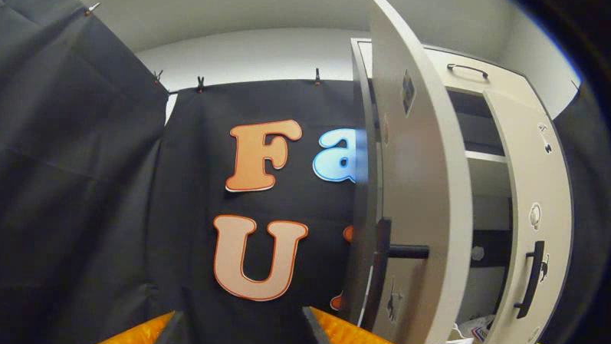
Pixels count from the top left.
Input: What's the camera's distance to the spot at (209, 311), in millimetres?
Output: ~692 millimetres
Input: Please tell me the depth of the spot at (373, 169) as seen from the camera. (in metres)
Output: ~0.389 metres
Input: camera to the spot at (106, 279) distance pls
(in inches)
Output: ~18.4 inches
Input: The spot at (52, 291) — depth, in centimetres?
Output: ~26.1 centimetres
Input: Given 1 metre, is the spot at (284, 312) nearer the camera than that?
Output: yes
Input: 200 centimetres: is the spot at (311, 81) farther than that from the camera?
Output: no
